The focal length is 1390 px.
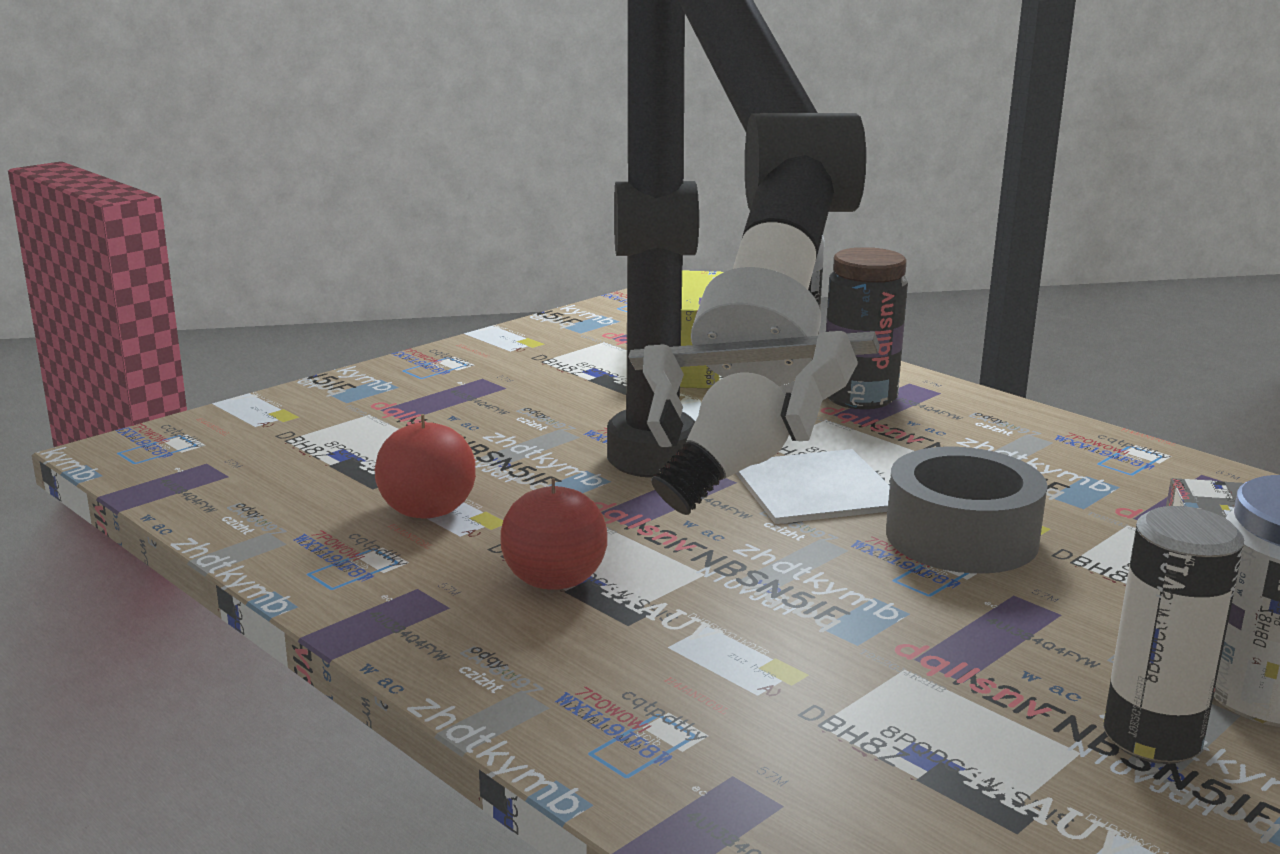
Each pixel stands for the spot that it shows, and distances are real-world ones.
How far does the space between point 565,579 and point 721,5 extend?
37.6 centimetres

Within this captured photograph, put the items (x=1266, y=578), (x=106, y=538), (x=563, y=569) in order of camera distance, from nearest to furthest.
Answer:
(x=1266, y=578), (x=563, y=569), (x=106, y=538)

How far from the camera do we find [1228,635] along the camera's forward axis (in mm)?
787

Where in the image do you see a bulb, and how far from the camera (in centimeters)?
(724, 439), 65.3 centimeters

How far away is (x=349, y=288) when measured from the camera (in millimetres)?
3562

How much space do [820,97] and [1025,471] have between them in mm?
2775

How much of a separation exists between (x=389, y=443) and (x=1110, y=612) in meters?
0.508

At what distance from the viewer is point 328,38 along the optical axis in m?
3.321

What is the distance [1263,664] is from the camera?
2.537 feet

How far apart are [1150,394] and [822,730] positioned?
2.626 metres

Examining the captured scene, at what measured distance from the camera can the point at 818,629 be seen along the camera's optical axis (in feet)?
2.891

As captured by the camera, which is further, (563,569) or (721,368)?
(563,569)

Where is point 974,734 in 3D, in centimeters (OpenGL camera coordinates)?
(18.8, -17.2, -77.8)

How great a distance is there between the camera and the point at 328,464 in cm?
110.8

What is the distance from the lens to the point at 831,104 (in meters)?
3.627

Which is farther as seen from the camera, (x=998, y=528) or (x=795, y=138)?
(x=998, y=528)

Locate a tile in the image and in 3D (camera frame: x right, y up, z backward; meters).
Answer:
(816, 486), at (0.136, -0.046, -1.067)

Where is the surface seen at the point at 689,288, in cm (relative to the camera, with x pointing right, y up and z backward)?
(4.7, 13.0, -130.5)

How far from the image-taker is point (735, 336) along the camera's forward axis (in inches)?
27.68
